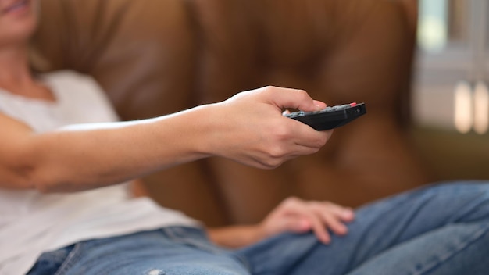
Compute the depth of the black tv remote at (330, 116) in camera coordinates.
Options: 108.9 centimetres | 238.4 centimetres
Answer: 108.9 centimetres
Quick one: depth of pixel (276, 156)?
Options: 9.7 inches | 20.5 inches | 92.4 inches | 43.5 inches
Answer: 43.5 inches
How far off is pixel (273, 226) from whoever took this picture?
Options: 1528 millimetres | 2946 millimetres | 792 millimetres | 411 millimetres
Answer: 1528 millimetres
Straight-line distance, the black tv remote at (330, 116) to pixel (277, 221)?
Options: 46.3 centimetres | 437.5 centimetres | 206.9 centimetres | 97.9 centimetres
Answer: 46.3 centimetres
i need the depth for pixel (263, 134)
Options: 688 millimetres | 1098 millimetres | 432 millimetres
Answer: 1098 millimetres
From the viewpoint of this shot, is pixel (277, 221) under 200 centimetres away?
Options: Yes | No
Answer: Yes
